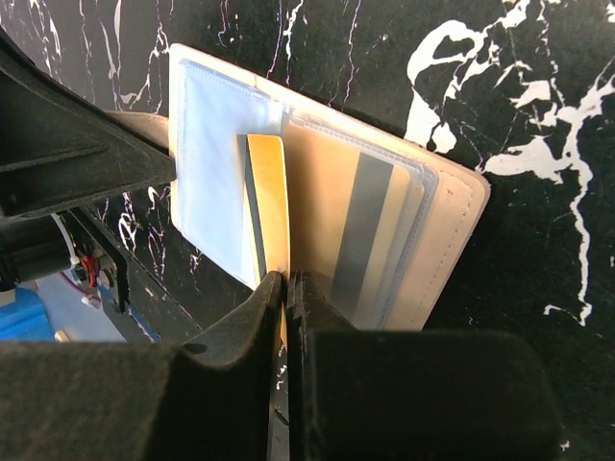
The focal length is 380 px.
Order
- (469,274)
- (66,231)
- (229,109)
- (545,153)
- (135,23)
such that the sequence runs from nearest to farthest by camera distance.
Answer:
(545,153)
(469,274)
(229,109)
(135,23)
(66,231)

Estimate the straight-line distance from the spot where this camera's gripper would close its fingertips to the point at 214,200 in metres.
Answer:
0.070

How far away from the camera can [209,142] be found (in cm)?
18.3

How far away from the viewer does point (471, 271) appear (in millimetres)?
119

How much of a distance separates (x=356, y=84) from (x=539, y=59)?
0.177 ft

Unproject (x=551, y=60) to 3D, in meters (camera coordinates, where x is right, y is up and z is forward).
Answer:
(0.058, 0.042, 0.090)

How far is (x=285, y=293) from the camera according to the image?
0.112m

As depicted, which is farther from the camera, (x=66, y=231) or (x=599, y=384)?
(x=66, y=231)

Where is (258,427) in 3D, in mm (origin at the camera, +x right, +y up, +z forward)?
(-9, -34, 65)

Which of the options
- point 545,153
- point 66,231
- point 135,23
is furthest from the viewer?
point 66,231

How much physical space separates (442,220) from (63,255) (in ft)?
1.219

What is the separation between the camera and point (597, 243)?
0.311 ft

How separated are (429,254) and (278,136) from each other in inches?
2.74

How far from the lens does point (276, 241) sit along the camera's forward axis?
0.482ft

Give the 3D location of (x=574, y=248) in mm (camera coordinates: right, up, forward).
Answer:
(70, -4, 99)

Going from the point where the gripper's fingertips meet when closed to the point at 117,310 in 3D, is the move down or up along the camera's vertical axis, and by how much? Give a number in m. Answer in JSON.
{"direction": "down", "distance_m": 0.059}

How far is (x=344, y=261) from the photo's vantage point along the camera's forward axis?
0.147 metres

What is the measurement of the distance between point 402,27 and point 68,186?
0.536ft

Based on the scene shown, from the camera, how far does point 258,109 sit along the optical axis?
15.7 cm

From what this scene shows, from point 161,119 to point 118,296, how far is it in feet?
0.689

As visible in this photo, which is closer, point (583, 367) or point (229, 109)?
point (583, 367)

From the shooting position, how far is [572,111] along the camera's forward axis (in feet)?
0.295

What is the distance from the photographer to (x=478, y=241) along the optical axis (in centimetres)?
11.5

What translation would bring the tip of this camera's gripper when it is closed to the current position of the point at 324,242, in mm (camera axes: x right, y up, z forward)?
(15, 13, 2)

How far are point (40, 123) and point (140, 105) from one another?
2.65 inches

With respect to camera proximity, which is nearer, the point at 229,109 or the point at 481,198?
the point at 481,198

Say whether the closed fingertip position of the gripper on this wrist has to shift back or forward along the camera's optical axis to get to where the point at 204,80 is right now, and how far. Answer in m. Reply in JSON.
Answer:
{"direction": "forward", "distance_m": 0.024}
